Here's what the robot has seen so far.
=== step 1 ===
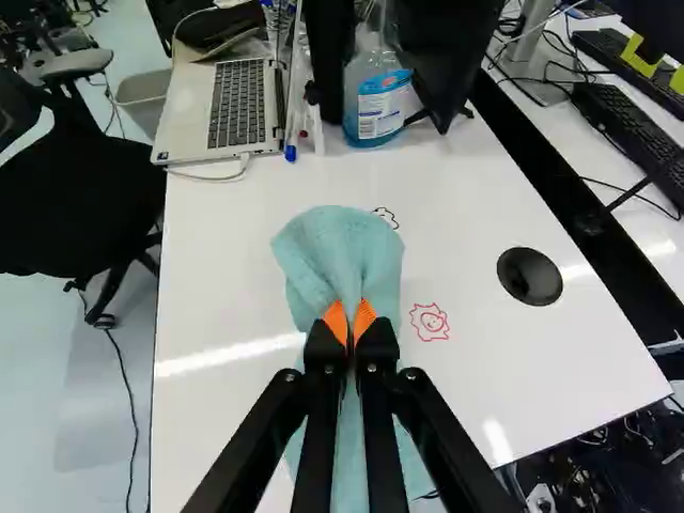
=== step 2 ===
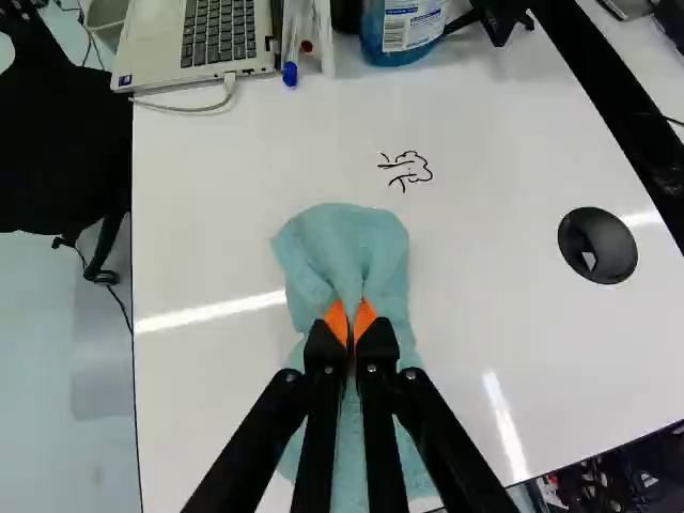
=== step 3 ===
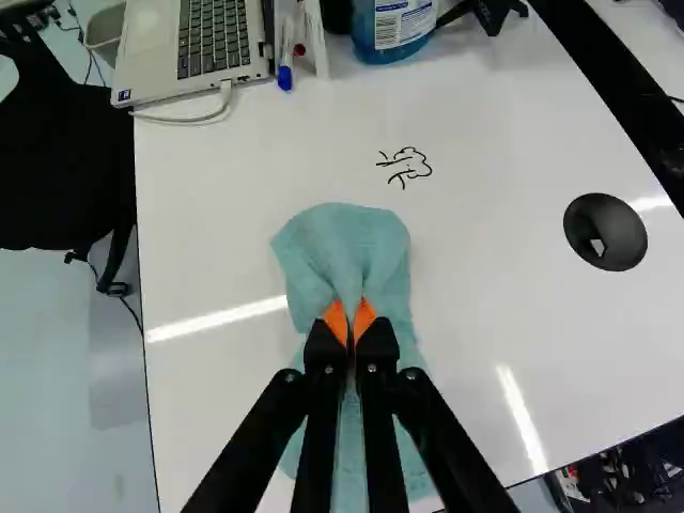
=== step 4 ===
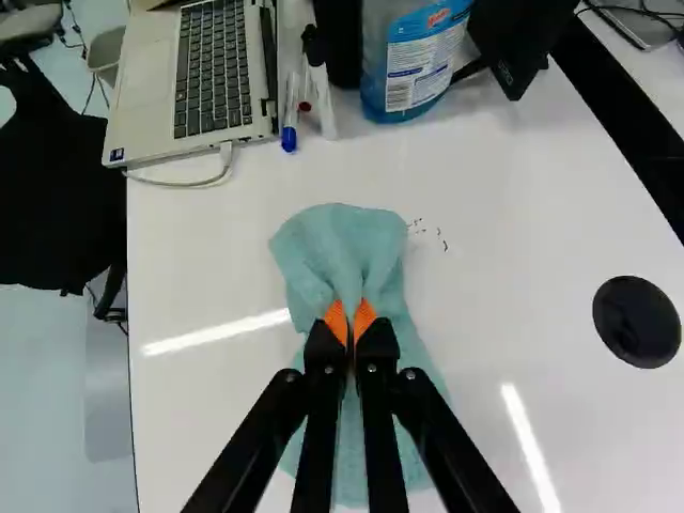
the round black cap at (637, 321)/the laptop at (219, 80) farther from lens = laptop
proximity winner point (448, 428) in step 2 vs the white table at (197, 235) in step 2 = point (448, 428) in step 2
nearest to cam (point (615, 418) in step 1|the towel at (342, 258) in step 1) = towel at (342, 258) in step 1
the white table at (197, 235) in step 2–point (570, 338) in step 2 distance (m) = 0.404
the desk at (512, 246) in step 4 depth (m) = 0.275
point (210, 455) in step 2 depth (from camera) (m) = 0.223
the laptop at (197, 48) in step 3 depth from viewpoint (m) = 0.353
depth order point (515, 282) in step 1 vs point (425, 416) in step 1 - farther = point (515, 282) in step 1
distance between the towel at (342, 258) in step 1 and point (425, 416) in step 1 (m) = 0.118
